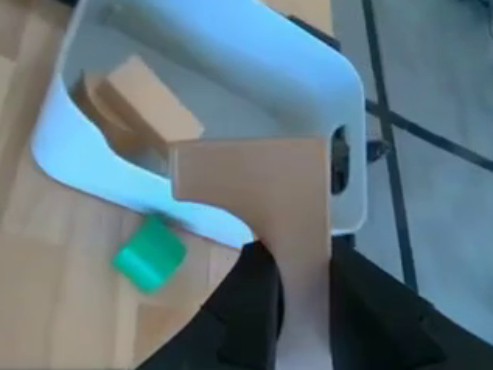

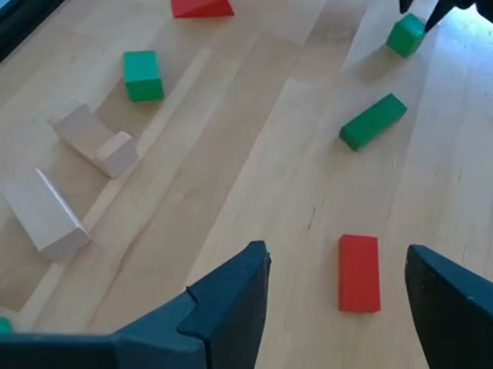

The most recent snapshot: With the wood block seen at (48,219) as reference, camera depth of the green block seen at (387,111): farther.
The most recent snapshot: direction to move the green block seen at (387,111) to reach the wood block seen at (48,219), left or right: left
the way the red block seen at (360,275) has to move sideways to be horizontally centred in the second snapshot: left.
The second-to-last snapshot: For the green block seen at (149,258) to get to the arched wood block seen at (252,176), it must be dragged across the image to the right.
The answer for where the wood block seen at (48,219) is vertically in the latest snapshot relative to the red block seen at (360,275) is up.
